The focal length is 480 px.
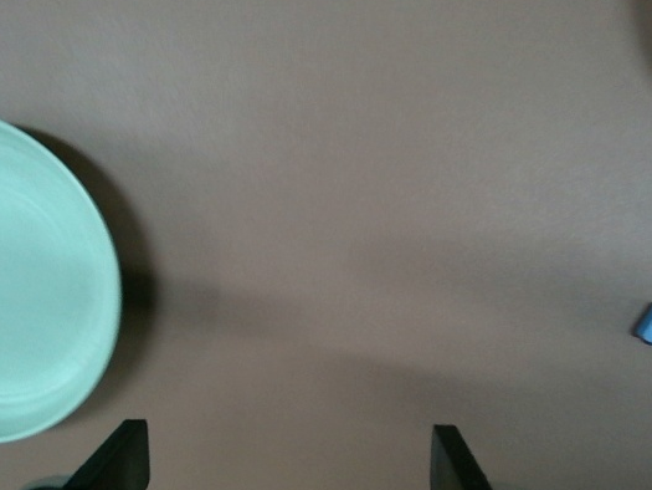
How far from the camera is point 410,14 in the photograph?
273mm

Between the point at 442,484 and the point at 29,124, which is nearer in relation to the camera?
the point at 442,484

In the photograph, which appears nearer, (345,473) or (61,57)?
(61,57)

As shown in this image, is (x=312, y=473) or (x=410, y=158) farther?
(x=312, y=473)

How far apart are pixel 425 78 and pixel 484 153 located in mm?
55

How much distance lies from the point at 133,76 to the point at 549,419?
12.94 inches

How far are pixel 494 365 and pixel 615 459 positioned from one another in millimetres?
102

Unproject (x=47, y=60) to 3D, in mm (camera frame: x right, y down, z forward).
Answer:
(-163, -108, 283)

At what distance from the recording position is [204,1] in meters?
0.276

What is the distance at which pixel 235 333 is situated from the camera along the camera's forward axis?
299 mm

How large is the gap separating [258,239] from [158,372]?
0.109 metres

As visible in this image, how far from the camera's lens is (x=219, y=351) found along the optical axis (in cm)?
30.0

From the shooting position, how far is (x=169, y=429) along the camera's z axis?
0.308 metres

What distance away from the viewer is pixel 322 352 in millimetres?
299

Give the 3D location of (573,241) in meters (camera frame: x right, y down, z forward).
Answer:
(0.146, -0.002, 0.285)

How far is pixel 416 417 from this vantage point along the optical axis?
0.302 metres

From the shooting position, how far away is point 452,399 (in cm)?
30.0
